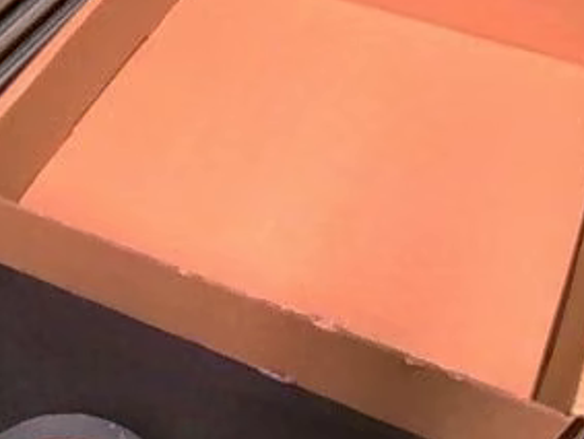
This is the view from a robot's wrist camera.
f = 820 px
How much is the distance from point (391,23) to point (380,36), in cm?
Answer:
Approx. 1.1 cm.
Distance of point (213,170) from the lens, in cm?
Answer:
Approx. 30.8 cm.
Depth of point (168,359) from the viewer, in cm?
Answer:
Approx. 25.2 cm.
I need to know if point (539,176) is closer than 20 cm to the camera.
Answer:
Nope.
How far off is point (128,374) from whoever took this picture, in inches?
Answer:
Approx. 9.7 in.
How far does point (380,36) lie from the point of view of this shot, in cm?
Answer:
Approx. 36.9 cm.
